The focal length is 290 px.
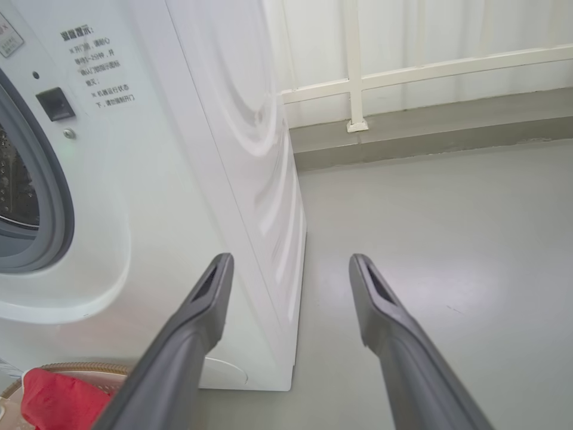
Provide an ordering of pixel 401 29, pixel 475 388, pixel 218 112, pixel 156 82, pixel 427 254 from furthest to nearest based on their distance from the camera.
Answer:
pixel 401 29 → pixel 427 254 → pixel 475 388 → pixel 218 112 → pixel 156 82

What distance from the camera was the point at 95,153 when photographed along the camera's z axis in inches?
9.43

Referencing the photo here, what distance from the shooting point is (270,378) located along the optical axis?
419mm

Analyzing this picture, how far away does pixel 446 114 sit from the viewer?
1125 mm

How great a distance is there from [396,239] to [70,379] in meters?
0.69

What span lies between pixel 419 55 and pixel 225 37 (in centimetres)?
98.4

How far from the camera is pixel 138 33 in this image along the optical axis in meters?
0.18

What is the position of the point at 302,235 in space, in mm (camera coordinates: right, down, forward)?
(39, 49, 719)

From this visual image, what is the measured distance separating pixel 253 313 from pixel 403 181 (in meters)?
0.76

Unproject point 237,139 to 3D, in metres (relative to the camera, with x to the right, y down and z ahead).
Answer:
(-0.053, -0.080, 0.320)

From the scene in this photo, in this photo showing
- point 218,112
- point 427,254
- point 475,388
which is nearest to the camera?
point 218,112

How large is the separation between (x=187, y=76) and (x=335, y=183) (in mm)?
824

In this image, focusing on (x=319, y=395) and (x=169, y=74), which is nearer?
(x=169, y=74)

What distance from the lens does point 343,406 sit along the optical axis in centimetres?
43.0

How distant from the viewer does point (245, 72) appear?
1.218 feet

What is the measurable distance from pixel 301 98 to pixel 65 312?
999 millimetres

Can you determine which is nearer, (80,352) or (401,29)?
(80,352)

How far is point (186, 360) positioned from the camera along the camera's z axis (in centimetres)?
6.5

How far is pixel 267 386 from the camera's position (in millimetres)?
436

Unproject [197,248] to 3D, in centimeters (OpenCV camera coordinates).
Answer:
(-8.2, 3.1, 26.8)

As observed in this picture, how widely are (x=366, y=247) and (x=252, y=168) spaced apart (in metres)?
0.45

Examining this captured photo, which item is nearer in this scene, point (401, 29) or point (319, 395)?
point (319, 395)

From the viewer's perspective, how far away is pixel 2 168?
0.56m
